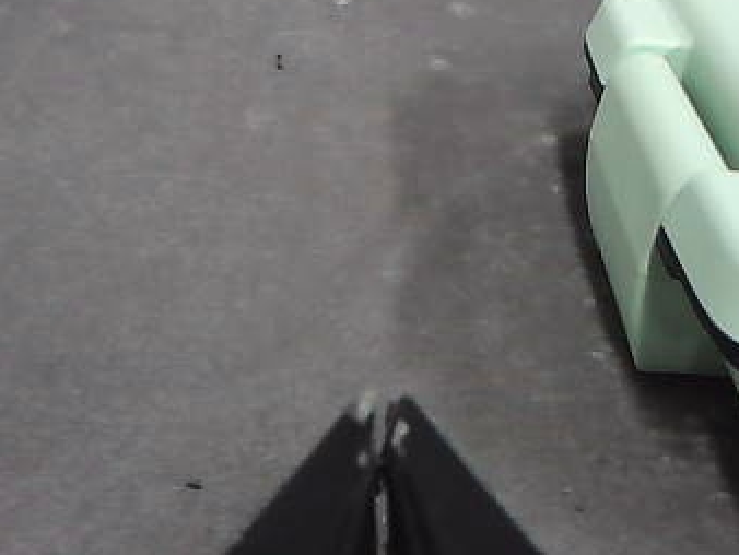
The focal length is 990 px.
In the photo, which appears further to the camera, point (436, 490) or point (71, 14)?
point (71, 14)

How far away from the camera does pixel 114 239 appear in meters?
0.337

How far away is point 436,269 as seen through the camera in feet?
1.116

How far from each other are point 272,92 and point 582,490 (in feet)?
0.758

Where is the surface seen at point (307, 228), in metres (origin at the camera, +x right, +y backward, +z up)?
(-0.022, -0.353, 0.018)

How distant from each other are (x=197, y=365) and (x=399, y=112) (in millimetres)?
174

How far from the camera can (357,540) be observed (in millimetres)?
98

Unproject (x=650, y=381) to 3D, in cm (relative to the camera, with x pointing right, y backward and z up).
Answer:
(8.6, -30.6, -3.1)

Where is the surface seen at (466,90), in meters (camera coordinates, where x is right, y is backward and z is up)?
(0.044, -0.446, 0.085)

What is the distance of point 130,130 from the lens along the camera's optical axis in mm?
393

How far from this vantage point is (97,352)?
0.969ft

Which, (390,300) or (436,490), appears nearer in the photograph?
(436,490)

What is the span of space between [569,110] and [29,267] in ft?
0.793

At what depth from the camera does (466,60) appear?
47.1cm

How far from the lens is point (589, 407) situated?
0.969 feet

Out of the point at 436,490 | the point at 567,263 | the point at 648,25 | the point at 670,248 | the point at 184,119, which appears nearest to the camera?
the point at 436,490

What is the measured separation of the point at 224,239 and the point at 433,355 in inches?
3.41

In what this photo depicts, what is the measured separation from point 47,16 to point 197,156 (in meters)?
0.144

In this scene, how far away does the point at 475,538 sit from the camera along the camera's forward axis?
0.088 meters

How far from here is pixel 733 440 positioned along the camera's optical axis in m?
0.290

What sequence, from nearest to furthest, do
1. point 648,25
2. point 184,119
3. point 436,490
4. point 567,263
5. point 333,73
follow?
point 436,490
point 648,25
point 567,263
point 184,119
point 333,73

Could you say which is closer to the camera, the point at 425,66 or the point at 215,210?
the point at 215,210

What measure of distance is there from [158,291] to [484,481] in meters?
0.120
